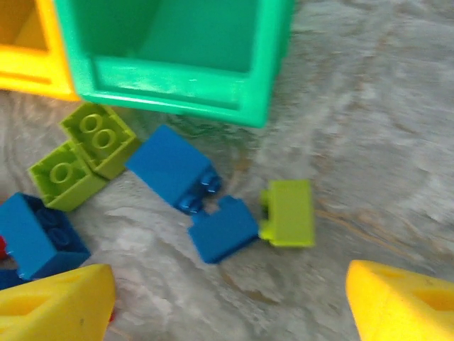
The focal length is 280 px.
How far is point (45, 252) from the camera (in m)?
0.145
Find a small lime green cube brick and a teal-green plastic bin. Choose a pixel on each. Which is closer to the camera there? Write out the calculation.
Small lime green cube brick: at (287, 227), depth ~ 13.1 cm
Teal-green plastic bin: at (202, 58), depth ~ 20.5 cm
Depths: 13.1 < 20.5
Closer to the camera: small lime green cube brick
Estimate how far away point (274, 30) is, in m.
0.126
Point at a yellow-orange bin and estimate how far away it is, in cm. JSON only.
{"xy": [33, 67], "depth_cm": 17.5}
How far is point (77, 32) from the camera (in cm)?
15.3
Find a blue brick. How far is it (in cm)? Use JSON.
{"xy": [45, 245], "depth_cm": 14.6}
